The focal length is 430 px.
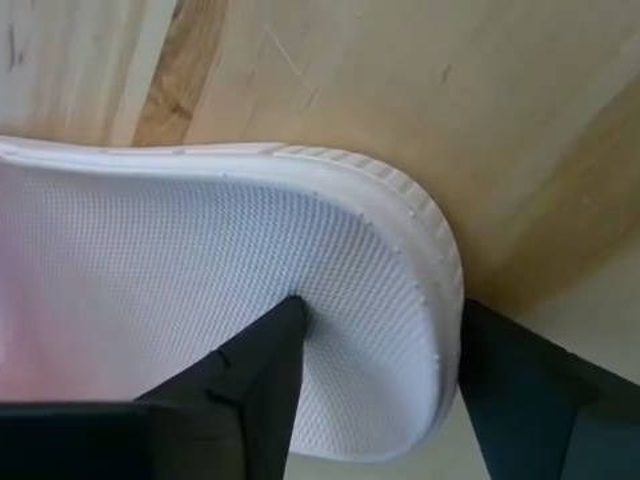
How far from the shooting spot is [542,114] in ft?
0.25

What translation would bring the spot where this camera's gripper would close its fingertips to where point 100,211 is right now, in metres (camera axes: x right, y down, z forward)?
(-0.078, -0.028, 0.016)

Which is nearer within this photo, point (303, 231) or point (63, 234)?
point (303, 231)

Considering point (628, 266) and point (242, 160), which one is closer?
point (628, 266)

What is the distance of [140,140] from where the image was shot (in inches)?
4.76

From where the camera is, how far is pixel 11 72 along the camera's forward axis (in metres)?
0.13

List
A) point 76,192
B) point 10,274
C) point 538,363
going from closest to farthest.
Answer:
point 538,363 → point 76,192 → point 10,274

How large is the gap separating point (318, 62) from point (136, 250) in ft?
0.24

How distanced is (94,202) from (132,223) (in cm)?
1.4

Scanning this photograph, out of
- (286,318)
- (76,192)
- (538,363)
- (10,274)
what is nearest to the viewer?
(538,363)

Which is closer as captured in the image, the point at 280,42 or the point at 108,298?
the point at 280,42

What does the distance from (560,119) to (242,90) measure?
0.07 metres

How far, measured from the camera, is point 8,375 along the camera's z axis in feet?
0.58

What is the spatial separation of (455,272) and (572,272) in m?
0.02

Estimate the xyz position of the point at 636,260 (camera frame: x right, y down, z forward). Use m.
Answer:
(0.059, 0.004, 0.076)

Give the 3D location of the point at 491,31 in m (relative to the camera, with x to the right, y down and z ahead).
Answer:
(0.030, -0.037, 0.074)

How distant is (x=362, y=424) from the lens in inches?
4.46

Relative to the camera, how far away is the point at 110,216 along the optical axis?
0.12 metres

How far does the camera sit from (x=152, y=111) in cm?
11.6

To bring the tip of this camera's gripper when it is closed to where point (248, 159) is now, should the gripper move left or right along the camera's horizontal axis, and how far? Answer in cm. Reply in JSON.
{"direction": "left", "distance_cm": 3.3}

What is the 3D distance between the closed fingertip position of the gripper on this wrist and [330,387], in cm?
2.4

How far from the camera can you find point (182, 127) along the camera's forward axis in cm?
11.3

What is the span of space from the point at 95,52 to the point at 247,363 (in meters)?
0.10

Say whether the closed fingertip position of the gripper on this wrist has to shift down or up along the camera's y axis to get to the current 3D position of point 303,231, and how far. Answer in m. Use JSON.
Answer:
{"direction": "up", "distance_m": 0.022}

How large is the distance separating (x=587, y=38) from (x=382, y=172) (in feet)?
0.14

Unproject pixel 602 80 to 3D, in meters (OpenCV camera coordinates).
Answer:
(0.047, -0.027, 0.069)

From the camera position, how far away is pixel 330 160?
9.3 cm
